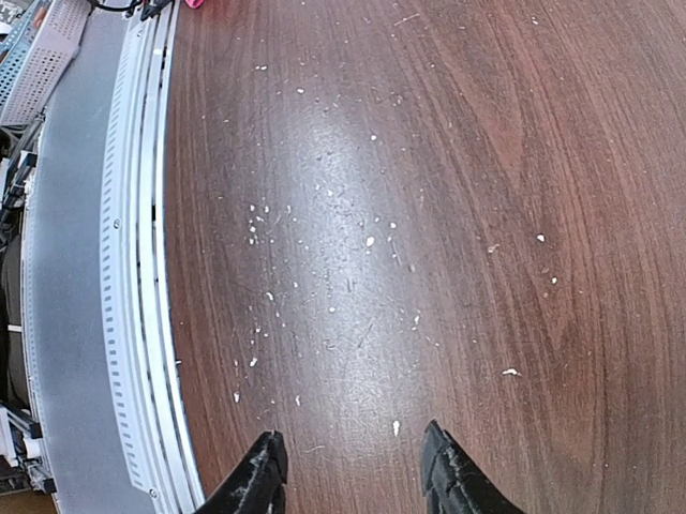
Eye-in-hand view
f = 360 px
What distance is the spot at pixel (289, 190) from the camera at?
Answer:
22.9 cm
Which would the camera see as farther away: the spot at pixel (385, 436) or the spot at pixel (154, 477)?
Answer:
the spot at pixel (154, 477)
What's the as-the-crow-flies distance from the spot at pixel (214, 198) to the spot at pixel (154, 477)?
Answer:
27.1 cm
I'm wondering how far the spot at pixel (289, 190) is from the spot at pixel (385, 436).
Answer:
16.0 cm
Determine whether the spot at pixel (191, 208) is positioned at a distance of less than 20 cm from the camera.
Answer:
no
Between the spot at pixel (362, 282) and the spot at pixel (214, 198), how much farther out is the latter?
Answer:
6.1 cm
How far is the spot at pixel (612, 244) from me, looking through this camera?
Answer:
14.2 cm
